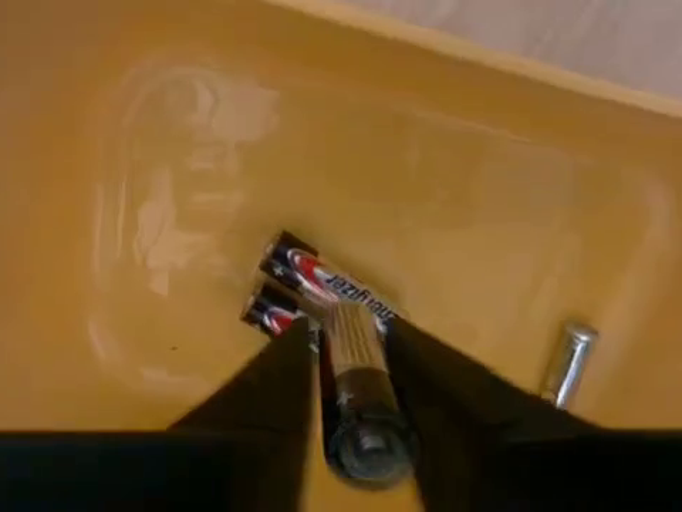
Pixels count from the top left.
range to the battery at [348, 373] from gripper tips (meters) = 0.03
